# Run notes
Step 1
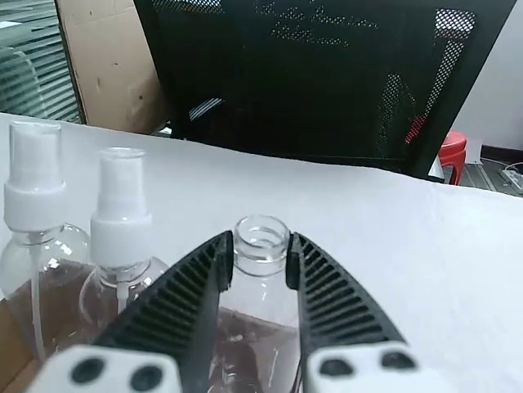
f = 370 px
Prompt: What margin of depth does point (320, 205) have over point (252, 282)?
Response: About 25.1 cm.

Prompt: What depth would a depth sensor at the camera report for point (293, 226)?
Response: Somewhere near 36.1 cm.

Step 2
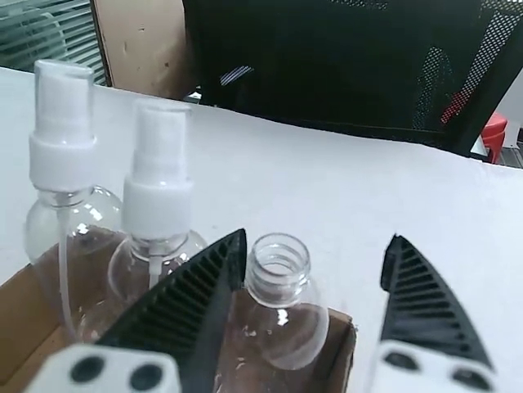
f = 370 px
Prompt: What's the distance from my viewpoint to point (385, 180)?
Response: Somewhere near 38.4 cm.

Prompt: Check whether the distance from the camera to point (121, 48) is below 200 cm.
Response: Yep

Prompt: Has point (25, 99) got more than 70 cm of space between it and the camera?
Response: Nope

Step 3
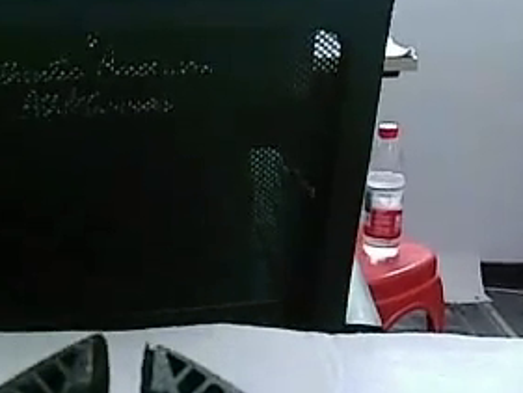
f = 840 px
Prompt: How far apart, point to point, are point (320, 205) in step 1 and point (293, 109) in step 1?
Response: About 19.4 cm.

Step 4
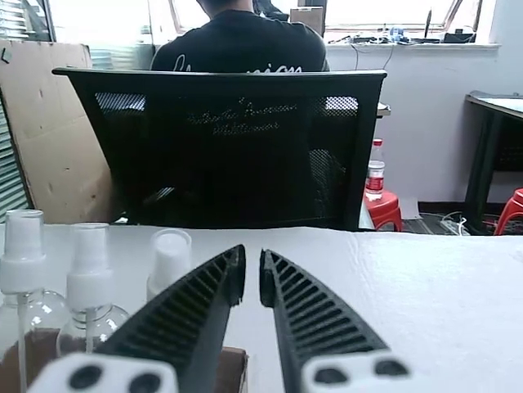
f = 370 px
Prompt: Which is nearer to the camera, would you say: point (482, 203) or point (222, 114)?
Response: The closer one is point (222, 114).

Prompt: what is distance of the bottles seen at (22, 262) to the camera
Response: It's about 19.1 cm away.

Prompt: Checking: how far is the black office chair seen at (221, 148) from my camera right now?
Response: Somewhere near 58.7 cm.

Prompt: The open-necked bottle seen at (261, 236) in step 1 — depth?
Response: I'd estimate 15.0 cm.

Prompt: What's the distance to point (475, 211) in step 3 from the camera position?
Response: Depth: 251.9 cm.

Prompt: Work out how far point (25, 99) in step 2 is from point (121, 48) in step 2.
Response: That's roughly 70.4 cm.

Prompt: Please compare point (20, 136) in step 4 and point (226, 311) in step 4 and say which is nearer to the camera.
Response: Point (226, 311) in step 4 is closest.

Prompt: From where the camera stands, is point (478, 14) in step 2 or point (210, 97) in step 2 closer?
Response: That's point (478, 14) in step 2.

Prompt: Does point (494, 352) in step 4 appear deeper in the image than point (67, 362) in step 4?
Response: Yep

